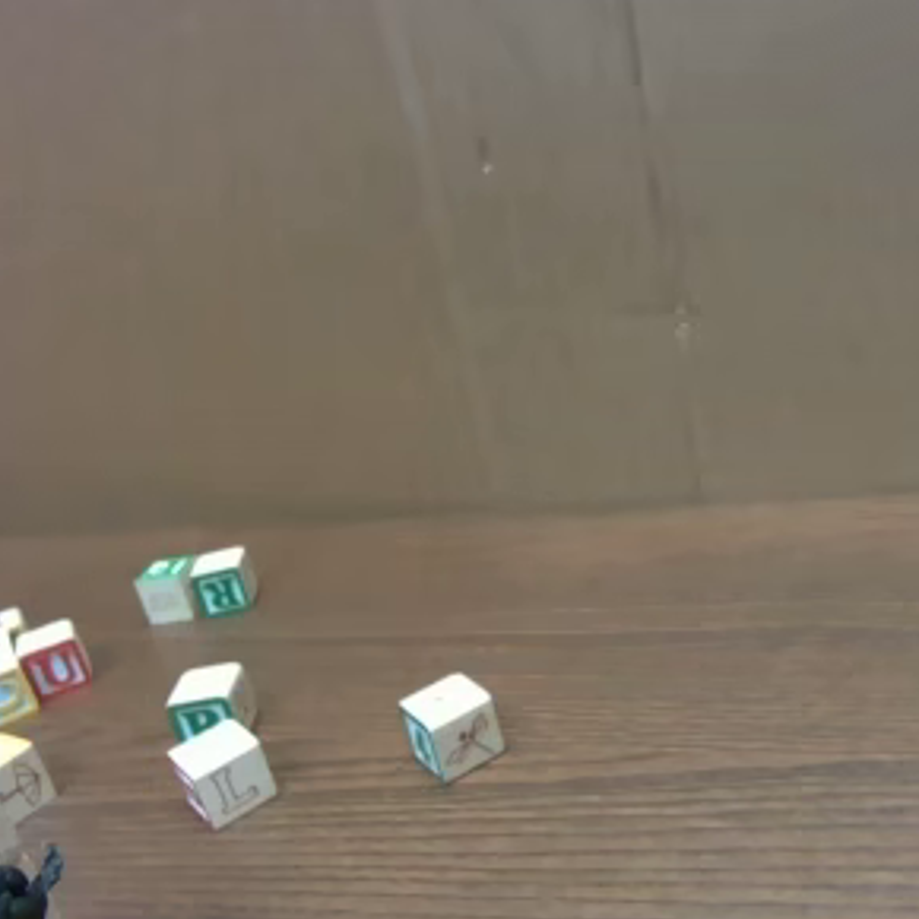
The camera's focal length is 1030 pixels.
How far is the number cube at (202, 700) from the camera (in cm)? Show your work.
Real size ≈ 3.6 cm
Edge pixels: (170, 708), (250, 689)
Size in the image = √((250 − 170)² + (708 − 689)²) = 82 px
Depth = focal length × real size / size in the image = 1030 × 3.6 / 82 = 45.2 cm
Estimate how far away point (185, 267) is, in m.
0.708
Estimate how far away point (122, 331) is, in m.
0.756
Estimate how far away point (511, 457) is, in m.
0.686
